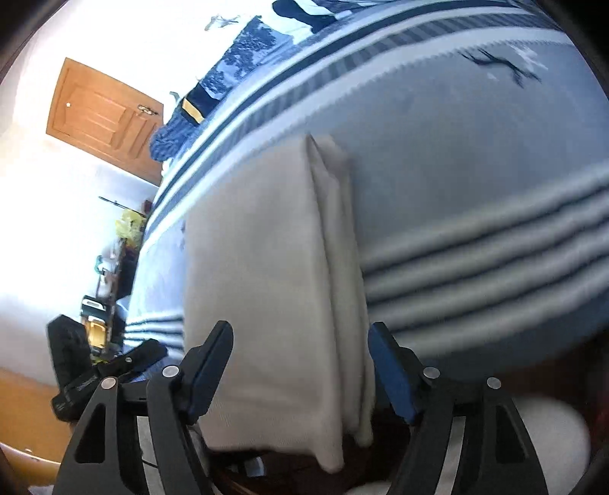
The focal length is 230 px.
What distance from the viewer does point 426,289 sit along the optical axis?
0.475 ft

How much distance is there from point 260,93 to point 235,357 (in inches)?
23.73

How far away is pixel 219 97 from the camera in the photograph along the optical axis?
0.767 metres

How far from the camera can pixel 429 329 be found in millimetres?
136

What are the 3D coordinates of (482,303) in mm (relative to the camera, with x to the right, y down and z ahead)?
(119, 26, 118)

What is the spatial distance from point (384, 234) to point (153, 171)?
9.008 feet

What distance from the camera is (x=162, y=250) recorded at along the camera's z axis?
0.526 meters

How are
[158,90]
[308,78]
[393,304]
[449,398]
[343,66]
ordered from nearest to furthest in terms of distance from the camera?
1. [449,398]
2. [393,304]
3. [343,66]
4. [308,78]
5. [158,90]

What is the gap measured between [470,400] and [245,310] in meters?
0.163

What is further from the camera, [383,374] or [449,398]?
[383,374]

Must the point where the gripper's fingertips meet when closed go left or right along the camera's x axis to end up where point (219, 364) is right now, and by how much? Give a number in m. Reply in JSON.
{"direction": "left", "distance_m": 0.037}

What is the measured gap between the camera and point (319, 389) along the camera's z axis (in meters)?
0.134

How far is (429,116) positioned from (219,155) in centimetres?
44.8

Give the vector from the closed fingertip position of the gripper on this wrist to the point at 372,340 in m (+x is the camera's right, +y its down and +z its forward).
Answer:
(0.033, 0.001, -0.024)

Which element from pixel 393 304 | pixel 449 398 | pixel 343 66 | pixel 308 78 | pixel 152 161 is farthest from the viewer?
pixel 152 161

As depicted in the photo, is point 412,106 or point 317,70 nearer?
point 412,106

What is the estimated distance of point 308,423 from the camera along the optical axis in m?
0.128

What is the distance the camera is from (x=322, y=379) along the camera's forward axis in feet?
0.443

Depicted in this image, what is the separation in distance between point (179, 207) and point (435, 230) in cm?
59.3

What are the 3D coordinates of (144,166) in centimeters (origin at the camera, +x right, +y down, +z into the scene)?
(-169.4, -105.0, 198.9)

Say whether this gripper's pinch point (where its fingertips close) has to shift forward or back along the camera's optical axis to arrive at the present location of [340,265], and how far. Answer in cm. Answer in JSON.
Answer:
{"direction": "forward", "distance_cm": 3.2}

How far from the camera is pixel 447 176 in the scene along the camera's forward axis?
15.1 cm

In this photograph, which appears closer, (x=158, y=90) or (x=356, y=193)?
(x=356, y=193)

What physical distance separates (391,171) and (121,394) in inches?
9.26

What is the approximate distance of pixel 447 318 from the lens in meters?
0.130

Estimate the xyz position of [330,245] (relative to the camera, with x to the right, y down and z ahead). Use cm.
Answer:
(2.1, -1.2, 16.6)

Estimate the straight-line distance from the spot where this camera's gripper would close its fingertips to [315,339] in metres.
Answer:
0.021
